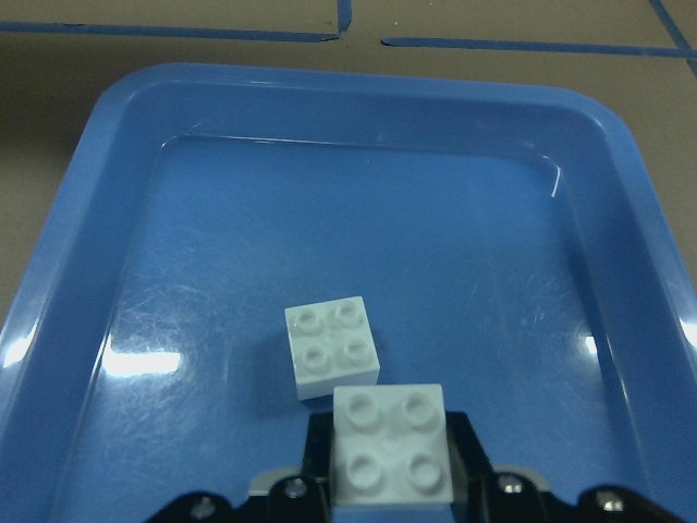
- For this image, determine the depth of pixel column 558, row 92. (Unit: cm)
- 27.0 centimetres
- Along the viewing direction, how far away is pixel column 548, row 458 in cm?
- 19.6 centimetres
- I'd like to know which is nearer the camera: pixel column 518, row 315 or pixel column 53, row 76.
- Pixel column 518, row 315
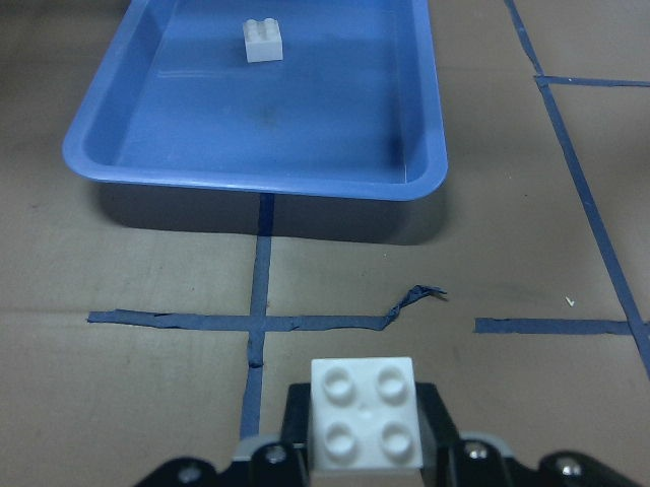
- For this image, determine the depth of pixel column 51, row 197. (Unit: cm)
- 33.4 centimetres
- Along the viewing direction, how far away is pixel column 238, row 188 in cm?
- 30.3 centimetres
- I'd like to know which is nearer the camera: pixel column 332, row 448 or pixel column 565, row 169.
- Pixel column 332, row 448
